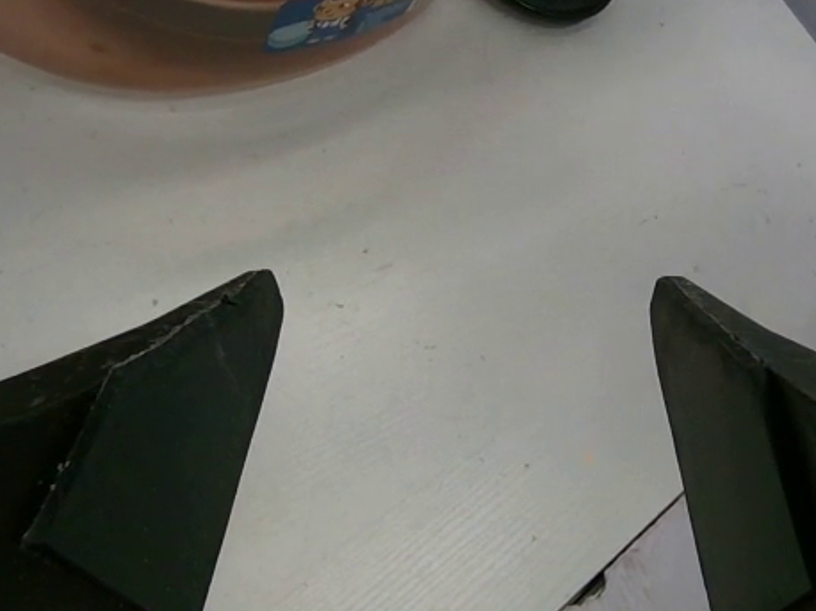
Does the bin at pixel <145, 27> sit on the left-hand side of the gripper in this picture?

yes

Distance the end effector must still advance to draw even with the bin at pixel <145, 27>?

About 0.247 m along the axis.

